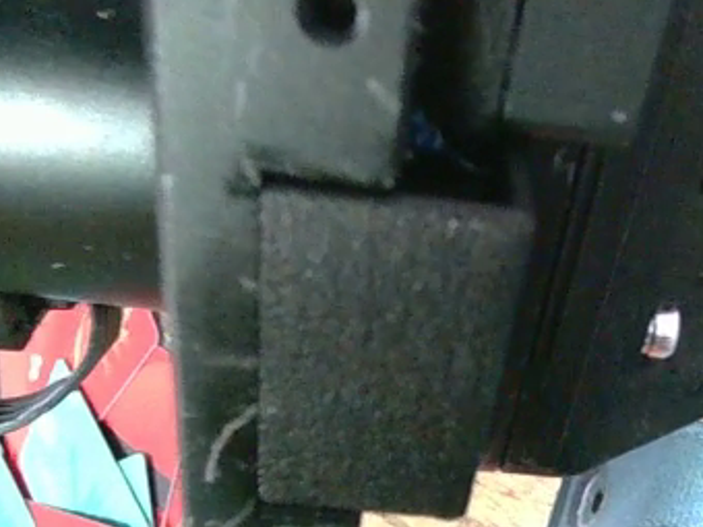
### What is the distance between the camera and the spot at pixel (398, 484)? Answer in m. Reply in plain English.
Seen from the camera, the spot at pixel (398, 484) lies at a depth of 0.056 meters.

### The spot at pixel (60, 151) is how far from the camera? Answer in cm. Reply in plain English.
From the viewpoint of this photo, the spot at pixel (60, 151) is 6.8 centimeters away.

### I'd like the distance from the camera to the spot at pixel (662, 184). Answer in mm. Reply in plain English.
From the lens, the spot at pixel (662, 184) is about 66 millimeters away.

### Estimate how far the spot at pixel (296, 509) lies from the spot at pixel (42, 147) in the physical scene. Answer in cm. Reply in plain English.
The spot at pixel (42, 147) and the spot at pixel (296, 509) are 3.5 centimeters apart.

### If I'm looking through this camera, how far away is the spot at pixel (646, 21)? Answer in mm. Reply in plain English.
Along the camera's viewing axis, the spot at pixel (646, 21) is 44 millimeters out.

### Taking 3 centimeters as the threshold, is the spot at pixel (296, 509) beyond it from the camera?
Yes

